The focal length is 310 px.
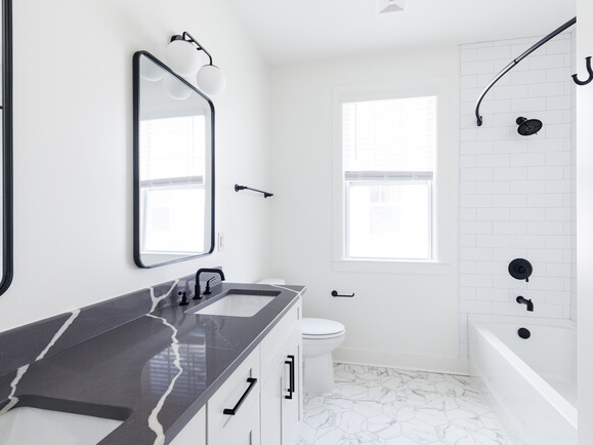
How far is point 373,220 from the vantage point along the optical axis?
2706mm

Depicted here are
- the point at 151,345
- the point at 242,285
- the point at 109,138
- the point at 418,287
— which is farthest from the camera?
the point at 418,287

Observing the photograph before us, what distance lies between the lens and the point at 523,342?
2288mm

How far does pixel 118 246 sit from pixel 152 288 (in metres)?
0.24

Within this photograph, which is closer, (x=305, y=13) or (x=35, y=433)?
(x=35, y=433)

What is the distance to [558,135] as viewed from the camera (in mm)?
2276

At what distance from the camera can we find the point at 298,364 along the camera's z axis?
1.62m

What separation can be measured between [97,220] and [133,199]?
7.3 inches

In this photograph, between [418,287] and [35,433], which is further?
[418,287]

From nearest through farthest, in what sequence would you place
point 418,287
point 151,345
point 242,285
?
point 151,345, point 242,285, point 418,287

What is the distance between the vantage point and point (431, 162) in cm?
256

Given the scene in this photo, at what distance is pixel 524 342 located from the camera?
2288 mm

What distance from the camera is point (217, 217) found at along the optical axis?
1.90 metres

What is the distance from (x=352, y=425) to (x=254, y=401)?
1.12 m

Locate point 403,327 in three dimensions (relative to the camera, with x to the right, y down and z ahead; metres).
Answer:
(0.89, 0.88, 2.57)

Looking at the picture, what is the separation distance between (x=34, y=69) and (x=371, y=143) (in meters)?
2.27

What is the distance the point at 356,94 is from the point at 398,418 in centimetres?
243

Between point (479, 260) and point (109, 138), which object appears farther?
point (479, 260)

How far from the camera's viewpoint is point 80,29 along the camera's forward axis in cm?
103

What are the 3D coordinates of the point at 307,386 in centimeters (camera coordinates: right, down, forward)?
(8, 115, 218)

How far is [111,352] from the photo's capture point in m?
0.92

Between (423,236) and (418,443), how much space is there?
149 centimetres

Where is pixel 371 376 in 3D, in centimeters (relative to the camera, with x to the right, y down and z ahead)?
(59, 121, 243)
